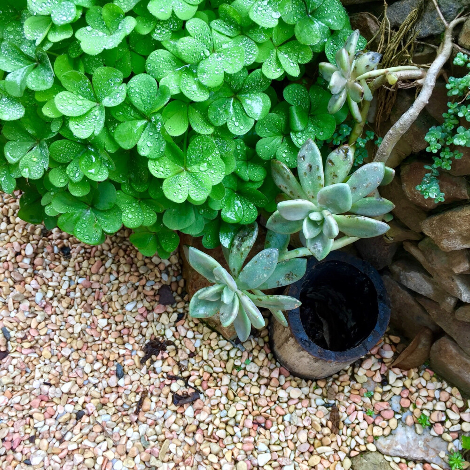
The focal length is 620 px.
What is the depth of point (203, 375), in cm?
69.7
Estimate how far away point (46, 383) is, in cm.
68.2
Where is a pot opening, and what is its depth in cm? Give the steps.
Location: (338, 305)
Endpoints: (333, 260), (342, 350)
Span in pixels = √((342 - 333)² + (350 - 260)²) = 90 px
Real span ≈ 10.3 cm
Distance from the camera = focal length × real span / span in pixels = 620 × 10.3 / 90 = 71.0 cm
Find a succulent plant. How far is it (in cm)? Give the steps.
Location: (330, 199)
Endpoints: (277, 204), (389, 200)
Span in pixels = √((389 - 277)² + (204 - 200)²) = 112 px
Real span ≈ 9.6 cm
Distance from the camera = focal length × real span / span in pixels = 620 × 9.6 / 112 = 53.1 cm
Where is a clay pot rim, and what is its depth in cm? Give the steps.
Location: (372, 334)
Endpoints: (315, 357), (368, 263)
Span in pixels = √((368 - 315)² + (357 - 263)²) = 108 px
Real span ≈ 11.0 cm
Distance from the camera = focal length × real span / span in pixels = 620 × 11.0 / 108 = 63.1 cm
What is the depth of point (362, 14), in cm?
58.2
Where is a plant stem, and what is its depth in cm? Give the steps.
Location: (421, 97)
Endpoints: (382, 160), (464, 17)
Span in pixels = √((464 - 382)² + (160 - 17)²) = 165 px
Real span ≈ 14.2 cm
Distance from the camera = focal length × real span / span in pixels = 620 × 14.2 / 165 = 53.4 cm
